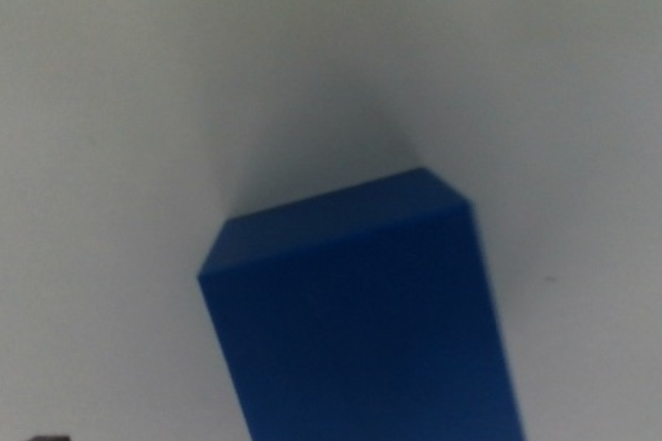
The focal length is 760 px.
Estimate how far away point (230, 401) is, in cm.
19.0
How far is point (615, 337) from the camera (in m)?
0.20
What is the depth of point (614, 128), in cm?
17.9
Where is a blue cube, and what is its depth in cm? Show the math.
Location: (364, 356)
Edge pixels: (230, 373), (492, 305)
Span in pixels = sqrt((492 - 230)^2 + (373 - 305)^2) = 271 px
True span ≈ 4.9 cm
Distance = focal length * true span / span in pixels = 760 * 4.9 / 271 = 13.7 cm
